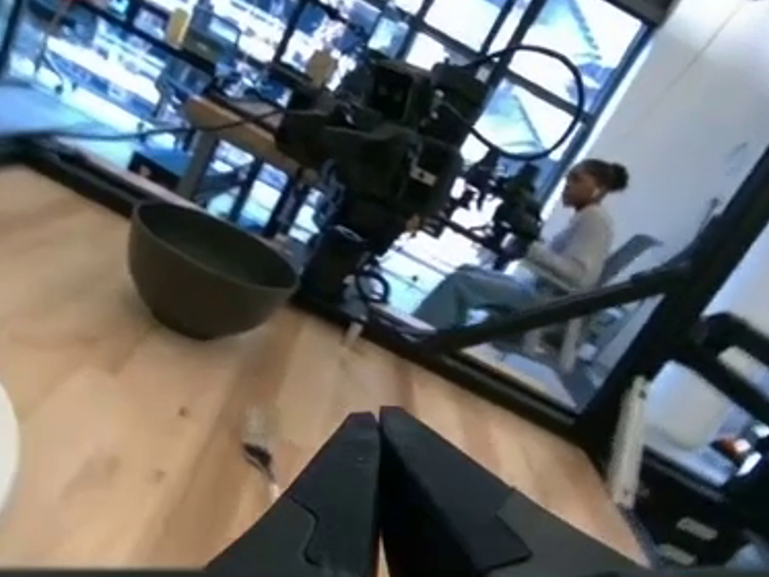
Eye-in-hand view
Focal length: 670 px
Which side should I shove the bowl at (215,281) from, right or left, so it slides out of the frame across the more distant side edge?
left
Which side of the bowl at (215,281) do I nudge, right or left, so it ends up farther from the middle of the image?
right
